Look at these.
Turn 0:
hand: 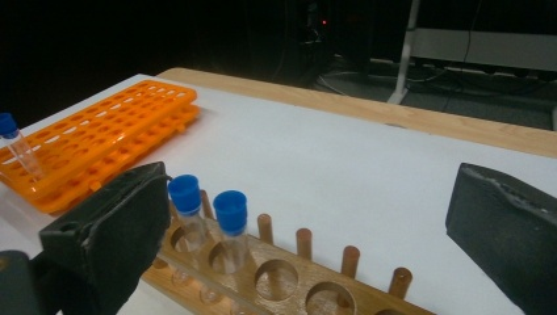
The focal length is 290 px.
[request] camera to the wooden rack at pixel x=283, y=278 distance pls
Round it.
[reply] Looks like 16cm.
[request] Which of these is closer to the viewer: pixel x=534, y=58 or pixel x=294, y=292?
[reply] Pixel x=294, y=292 sits closer.
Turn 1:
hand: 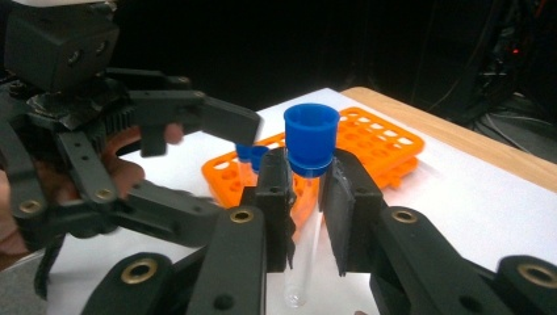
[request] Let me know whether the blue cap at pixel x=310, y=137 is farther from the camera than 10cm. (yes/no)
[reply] No.
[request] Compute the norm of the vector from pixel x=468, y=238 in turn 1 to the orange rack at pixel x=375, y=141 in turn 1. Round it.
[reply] Roughly 14cm.
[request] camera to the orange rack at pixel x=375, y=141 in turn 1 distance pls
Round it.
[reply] 35cm or so.
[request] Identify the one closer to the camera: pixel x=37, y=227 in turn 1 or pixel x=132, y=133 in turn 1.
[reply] Pixel x=37, y=227 in turn 1 is closer to the camera.
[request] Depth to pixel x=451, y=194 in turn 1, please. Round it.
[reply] Somewhere near 33cm.
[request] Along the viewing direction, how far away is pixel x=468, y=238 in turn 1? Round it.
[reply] Somewhere near 28cm.
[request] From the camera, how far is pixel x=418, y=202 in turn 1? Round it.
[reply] Somewhere near 32cm.
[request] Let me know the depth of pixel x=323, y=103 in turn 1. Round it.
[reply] Pixel x=323, y=103 in turn 1 sits about 54cm away.
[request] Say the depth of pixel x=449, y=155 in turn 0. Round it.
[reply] 34cm from the camera.
